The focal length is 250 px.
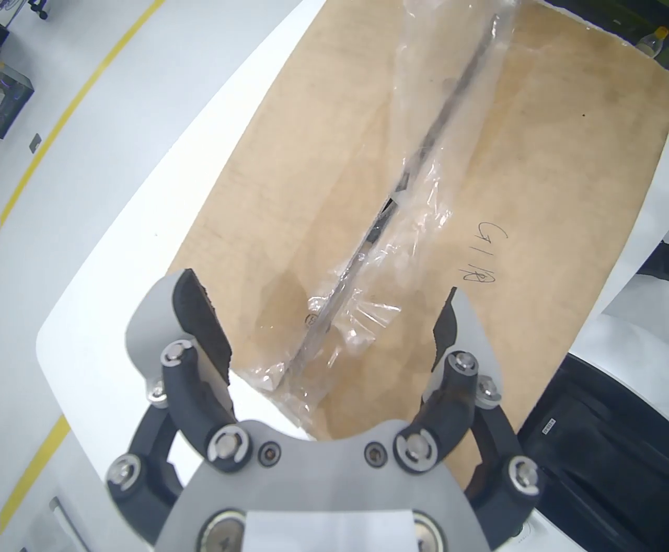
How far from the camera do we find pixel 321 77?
16.9 cm

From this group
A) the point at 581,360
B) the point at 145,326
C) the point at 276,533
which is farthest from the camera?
the point at 581,360

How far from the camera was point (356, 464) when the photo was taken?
0.186 ft

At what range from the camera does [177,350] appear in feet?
0.239

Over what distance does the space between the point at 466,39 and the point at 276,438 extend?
0.236m

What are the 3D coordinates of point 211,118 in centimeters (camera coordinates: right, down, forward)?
(-18.2, -25.5, 38.5)

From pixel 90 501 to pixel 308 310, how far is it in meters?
1.883

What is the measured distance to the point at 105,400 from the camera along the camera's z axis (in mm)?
385

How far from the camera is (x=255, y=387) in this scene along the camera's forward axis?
0.158 metres

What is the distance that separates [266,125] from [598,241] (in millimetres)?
215

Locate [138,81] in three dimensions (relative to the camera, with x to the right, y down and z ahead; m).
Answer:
(-1.100, -1.158, 1.354)

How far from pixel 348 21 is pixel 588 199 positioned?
195 millimetres

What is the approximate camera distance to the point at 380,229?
150 mm

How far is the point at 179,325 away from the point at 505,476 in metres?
0.102

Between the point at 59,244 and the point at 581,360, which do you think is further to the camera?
the point at 59,244

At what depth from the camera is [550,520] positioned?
429mm

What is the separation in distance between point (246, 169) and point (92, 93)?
2.211 meters

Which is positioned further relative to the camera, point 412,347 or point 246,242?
point 246,242

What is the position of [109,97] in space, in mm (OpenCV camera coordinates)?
(-1319, -1105, 1395)

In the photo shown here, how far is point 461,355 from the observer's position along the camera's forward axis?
80mm

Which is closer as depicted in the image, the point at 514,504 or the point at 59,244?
the point at 514,504

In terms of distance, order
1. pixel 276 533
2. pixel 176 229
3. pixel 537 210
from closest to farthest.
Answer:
pixel 276 533 < pixel 537 210 < pixel 176 229

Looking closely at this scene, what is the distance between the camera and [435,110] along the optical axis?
0.491ft
